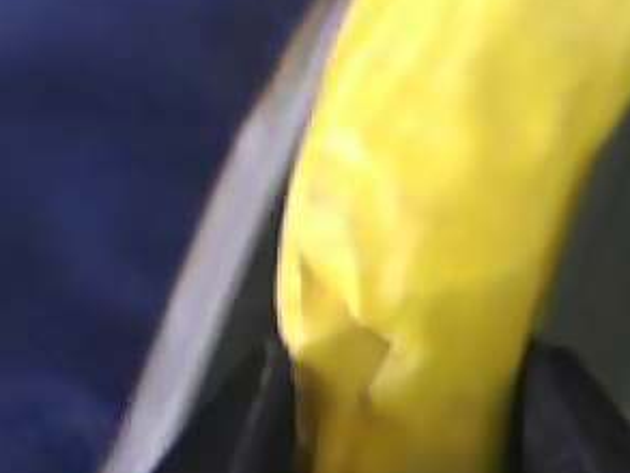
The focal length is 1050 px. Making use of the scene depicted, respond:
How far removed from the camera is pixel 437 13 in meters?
0.095

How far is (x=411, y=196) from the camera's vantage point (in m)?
0.096

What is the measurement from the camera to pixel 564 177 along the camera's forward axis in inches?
3.87

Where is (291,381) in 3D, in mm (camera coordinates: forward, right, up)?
(107, -2, -15)

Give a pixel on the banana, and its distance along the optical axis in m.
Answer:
[512, 125], 0.096 m

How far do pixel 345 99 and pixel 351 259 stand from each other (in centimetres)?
1.5

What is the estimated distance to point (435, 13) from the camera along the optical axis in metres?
0.095

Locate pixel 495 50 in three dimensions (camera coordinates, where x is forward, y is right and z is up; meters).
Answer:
(0.094, 0.016, 0.017)

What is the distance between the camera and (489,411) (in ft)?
0.332

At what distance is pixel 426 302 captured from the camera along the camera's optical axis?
9.7 centimetres

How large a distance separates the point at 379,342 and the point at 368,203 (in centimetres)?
1.3

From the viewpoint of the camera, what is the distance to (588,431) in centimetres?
9.4

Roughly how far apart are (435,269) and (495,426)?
1.8 cm

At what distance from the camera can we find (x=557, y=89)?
0.313 ft
